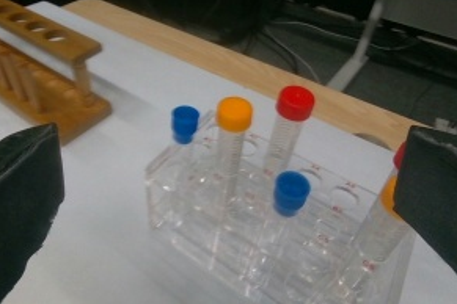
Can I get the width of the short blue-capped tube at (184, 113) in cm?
Looks like 1.4cm.
